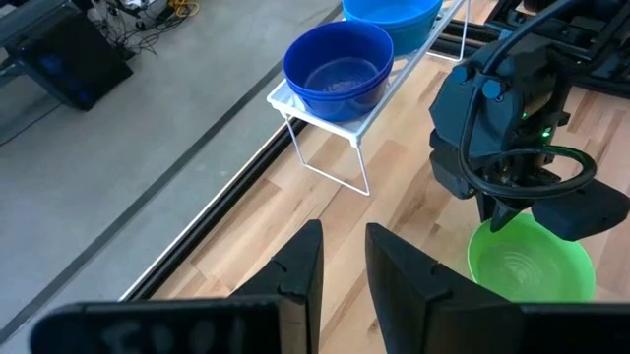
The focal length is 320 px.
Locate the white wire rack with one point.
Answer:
(346, 129)

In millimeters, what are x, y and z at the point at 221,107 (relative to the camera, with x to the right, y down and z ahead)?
(-592, -448, 1969)

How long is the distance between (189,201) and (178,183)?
150mm

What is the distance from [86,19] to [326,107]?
98.13 inches

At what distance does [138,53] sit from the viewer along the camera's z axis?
2552 millimetres

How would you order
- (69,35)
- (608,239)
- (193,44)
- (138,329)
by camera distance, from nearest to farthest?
(138,329) → (608,239) → (69,35) → (193,44)

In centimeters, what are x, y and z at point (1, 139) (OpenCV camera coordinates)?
(-228.5, -29.5, 228.4)

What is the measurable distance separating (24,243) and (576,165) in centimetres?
234.4

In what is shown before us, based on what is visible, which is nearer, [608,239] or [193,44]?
[608,239]

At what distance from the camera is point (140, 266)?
147.1 centimetres

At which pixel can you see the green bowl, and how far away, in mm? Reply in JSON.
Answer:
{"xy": [527, 260], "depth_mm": 377}

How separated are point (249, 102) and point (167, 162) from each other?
58.9cm

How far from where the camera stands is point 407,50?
39.5 centimetres

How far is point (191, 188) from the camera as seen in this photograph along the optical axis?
1.663 metres

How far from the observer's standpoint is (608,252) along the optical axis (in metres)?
0.367

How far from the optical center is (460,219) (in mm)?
425

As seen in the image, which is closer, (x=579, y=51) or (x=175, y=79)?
(x=579, y=51)

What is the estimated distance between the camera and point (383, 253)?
0.275 feet

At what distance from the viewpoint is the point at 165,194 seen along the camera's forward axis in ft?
5.513

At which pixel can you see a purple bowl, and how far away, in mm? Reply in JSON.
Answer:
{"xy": [340, 63], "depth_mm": 398}
